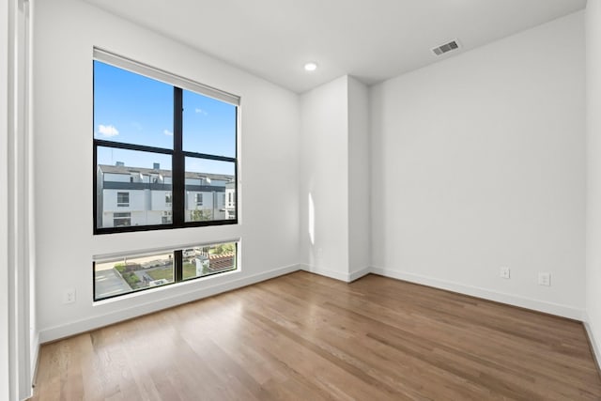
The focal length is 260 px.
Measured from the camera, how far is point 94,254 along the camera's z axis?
7.55 ft

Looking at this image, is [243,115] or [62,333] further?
[243,115]

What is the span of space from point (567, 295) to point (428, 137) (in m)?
2.12

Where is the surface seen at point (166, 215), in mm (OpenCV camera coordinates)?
(-1462, 164, 2842)

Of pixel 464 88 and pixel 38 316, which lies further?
pixel 464 88

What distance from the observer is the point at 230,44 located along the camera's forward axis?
2.92m

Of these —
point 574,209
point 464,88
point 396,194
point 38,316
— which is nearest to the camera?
point 38,316

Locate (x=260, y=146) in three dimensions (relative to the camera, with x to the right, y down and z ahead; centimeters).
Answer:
(-56, -75, 367)

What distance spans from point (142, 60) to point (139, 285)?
228 centimetres

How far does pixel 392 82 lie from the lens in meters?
3.73

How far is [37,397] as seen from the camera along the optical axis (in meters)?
1.51

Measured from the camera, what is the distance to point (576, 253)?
242 centimetres

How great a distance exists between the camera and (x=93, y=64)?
7.66ft

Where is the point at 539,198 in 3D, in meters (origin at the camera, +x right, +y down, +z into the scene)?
(2.38, -0.02, 2.60)

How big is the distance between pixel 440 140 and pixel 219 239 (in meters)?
3.02

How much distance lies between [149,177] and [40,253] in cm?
107

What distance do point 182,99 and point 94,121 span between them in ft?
3.02

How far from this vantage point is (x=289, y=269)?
13.2 ft

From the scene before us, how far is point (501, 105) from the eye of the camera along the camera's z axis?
2814 mm

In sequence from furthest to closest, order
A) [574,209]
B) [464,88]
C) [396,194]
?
[396,194] > [464,88] > [574,209]

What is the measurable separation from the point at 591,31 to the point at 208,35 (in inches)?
134

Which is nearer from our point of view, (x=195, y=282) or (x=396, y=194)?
(x=195, y=282)

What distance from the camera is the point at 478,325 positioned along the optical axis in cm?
234
